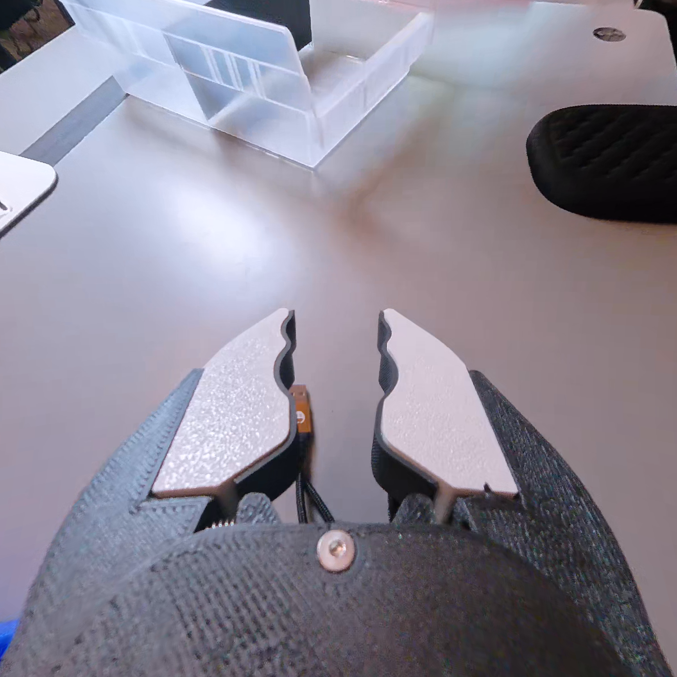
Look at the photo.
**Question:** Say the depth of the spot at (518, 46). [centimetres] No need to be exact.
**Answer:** 37 cm

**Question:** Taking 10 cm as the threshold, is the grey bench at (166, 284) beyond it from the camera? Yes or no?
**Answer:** yes

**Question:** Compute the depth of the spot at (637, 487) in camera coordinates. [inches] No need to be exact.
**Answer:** 7 in

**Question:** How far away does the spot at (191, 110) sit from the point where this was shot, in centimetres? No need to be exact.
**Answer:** 31 cm

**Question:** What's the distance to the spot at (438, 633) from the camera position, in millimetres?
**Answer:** 42 mm

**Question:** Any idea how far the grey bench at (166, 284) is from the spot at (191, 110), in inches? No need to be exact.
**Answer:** 8 in

